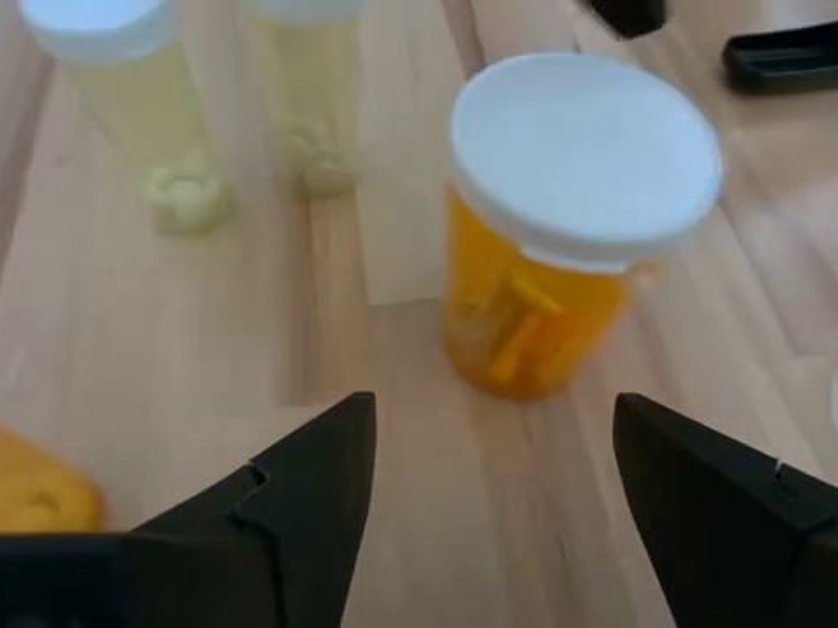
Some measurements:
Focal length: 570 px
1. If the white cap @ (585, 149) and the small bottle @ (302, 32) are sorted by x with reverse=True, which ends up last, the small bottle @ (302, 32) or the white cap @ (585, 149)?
The small bottle.
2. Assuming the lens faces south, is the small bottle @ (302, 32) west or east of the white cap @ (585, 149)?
East.
